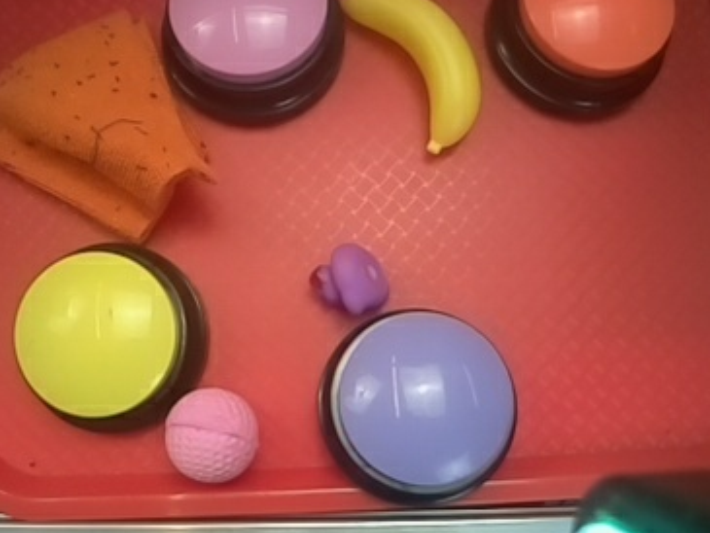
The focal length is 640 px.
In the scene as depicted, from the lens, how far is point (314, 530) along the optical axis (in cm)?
26.6

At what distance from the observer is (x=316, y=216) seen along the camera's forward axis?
29.6cm

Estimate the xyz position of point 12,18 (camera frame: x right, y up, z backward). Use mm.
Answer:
(-167, 123, -314)

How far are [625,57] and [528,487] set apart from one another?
0.19m

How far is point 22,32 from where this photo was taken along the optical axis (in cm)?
31.2

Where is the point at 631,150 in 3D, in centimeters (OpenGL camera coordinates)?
(13.1, 5.5, -31.3)

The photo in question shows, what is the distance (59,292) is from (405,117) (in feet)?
0.56

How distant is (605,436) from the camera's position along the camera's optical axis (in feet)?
0.94

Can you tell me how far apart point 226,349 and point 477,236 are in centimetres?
12.4

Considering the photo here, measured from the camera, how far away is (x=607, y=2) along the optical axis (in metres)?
0.29

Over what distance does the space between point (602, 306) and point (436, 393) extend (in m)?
0.10

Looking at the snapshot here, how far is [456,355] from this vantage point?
25.8cm

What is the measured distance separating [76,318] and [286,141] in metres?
0.12

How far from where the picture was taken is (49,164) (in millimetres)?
282

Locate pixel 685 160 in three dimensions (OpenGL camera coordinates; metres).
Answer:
(0.158, 0.051, -0.314)

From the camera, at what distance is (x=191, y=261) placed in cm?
28.9

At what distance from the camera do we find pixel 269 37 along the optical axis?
282 mm

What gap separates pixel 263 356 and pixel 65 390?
0.275 ft
